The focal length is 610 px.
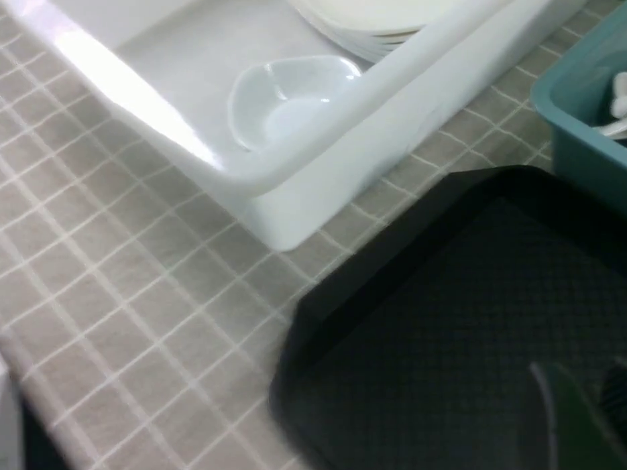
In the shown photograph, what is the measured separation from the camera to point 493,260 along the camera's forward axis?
0.482 m

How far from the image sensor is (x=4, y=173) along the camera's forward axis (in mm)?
595

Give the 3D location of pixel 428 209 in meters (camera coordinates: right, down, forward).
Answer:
(0.092, -0.021, 0.484)

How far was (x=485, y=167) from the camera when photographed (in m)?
0.541

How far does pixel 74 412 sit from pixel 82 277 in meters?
0.115

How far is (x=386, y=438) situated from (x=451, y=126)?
303 mm

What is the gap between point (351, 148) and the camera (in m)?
0.459

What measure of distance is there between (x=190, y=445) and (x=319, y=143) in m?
0.228

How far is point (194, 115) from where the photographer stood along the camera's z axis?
23.85 inches

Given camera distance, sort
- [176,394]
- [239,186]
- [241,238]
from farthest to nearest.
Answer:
1. [241,238]
2. [176,394]
3. [239,186]

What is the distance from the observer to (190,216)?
1.785 feet

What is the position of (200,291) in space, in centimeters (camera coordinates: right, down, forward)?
(-9.1, 4.6, 50.1)

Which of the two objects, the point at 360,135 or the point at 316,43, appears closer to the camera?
the point at 360,135

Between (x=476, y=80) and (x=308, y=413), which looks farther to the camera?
(x=476, y=80)

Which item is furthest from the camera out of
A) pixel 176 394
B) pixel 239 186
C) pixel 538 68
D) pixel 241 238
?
pixel 538 68

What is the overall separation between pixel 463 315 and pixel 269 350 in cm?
15.0

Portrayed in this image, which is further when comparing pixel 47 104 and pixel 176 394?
pixel 47 104

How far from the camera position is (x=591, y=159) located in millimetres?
454

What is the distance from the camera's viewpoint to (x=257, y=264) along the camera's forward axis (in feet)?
1.669

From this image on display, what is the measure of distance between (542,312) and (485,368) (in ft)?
0.213

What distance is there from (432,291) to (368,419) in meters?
0.112

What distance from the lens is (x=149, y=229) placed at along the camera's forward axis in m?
0.540

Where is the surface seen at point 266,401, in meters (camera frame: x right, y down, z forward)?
(-0.034, 0.120, 0.442)
